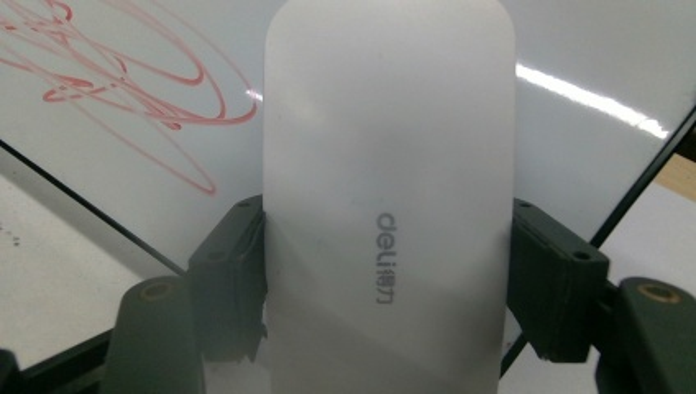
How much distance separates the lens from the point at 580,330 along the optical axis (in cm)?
6.9

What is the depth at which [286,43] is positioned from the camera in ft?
0.274

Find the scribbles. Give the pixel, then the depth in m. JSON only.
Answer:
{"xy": [123, 91], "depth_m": 0.139}

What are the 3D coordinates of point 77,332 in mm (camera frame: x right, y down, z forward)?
(-110, 55, 145)

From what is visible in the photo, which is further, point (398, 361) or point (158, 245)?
point (158, 245)

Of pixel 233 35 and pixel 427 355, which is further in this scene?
pixel 233 35

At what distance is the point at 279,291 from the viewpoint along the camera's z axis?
0.086 m

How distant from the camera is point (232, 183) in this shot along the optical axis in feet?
0.426

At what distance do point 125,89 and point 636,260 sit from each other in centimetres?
29.8

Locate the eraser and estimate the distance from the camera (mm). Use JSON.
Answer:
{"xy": [386, 197], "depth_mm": 82}

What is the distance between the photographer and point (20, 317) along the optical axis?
0.475 feet

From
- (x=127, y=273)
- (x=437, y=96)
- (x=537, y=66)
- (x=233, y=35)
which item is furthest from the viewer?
(x=127, y=273)

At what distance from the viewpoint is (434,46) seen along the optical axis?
0.263 ft

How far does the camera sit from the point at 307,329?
0.282ft

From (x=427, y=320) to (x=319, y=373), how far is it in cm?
3.0

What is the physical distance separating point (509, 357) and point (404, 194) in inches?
2.26

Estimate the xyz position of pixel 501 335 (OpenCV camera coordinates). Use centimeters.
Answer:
(3.7, 3.3, 8.5)

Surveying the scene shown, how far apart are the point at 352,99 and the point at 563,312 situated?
6.2cm

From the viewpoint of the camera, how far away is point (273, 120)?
0.277 feet
